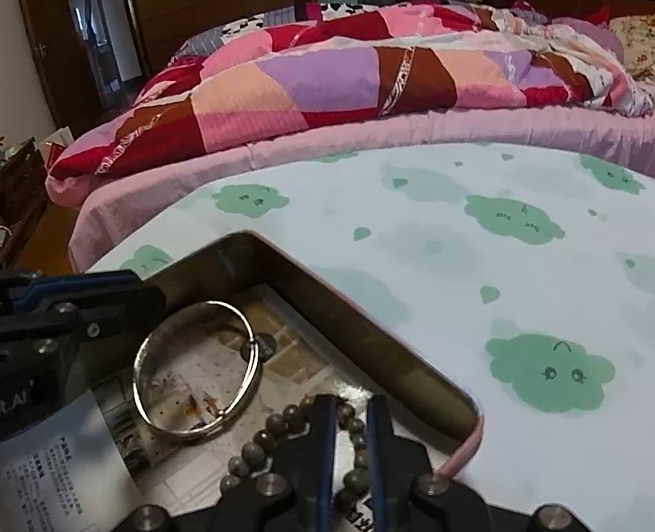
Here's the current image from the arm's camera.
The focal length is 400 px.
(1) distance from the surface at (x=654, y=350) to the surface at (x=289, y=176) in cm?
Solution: 28.3 cm
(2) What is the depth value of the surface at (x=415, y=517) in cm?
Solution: 6.2 cm
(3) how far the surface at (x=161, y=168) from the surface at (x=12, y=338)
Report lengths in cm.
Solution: 73.2 cm
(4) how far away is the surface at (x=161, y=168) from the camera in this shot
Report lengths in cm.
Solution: 73.8 cm
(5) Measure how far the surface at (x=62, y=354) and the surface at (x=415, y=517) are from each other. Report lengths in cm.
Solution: 9.6 cm
